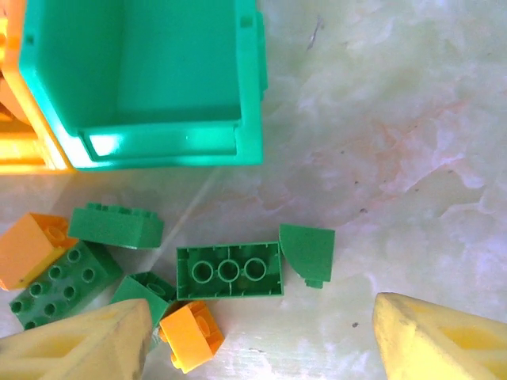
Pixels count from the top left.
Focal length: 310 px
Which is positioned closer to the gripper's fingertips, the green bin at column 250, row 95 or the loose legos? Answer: the green bin
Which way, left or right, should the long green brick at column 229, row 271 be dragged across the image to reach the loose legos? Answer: left
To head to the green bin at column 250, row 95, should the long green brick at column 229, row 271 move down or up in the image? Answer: up
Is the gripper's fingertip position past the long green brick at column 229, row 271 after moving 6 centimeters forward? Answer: no
